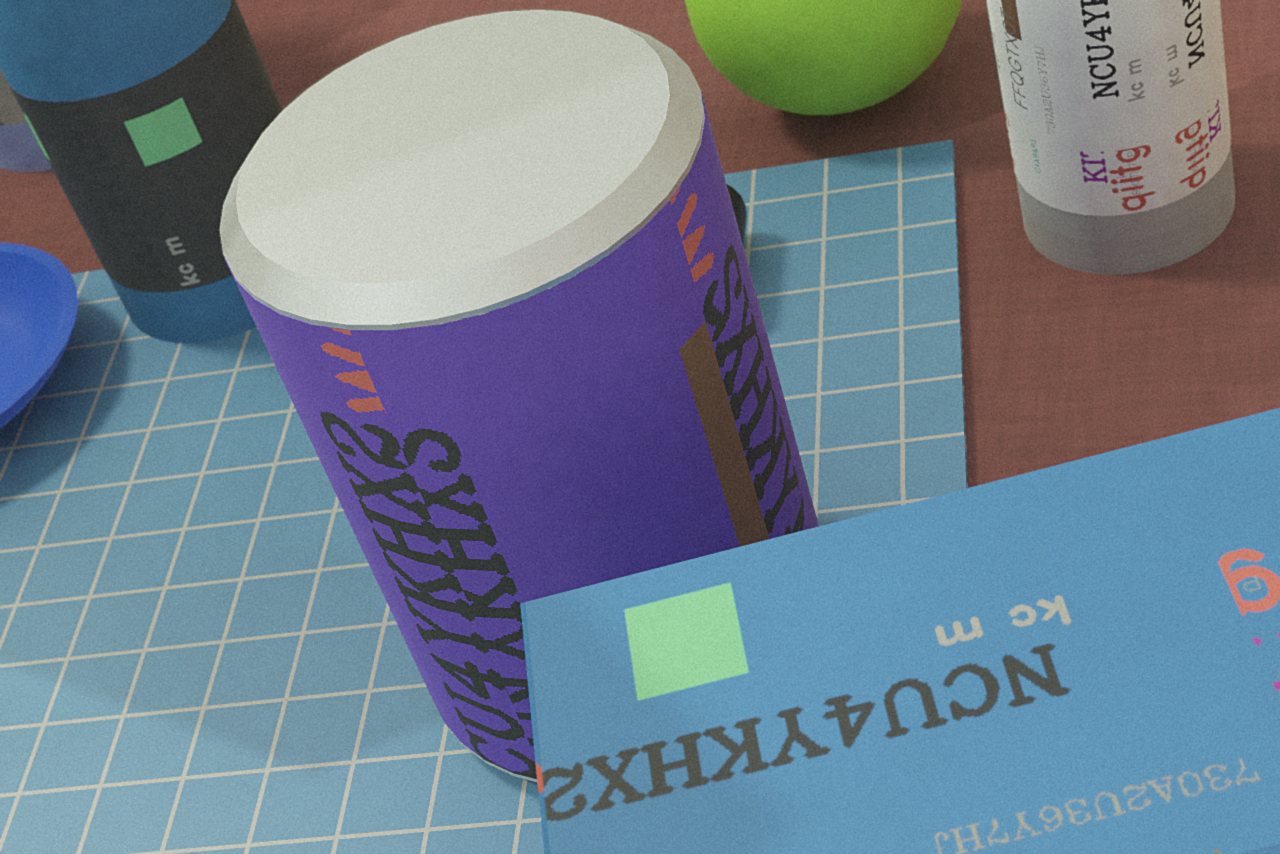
Prompt: How far is the can at x=514, y=332 from where the picture was taken? Report lengths in centimeters.
Response: 29.8 cm.

Prompt: Determine whether point x=9, y=454 is positioned at a distance of less than 70 cm from the camera. Reply YES or NO.
Response: YES.

Prompt: Work out how far point x=867, y=683 is from the camera's viewpoint. Report lengths in centimeters.
Response: 24.5 cm.

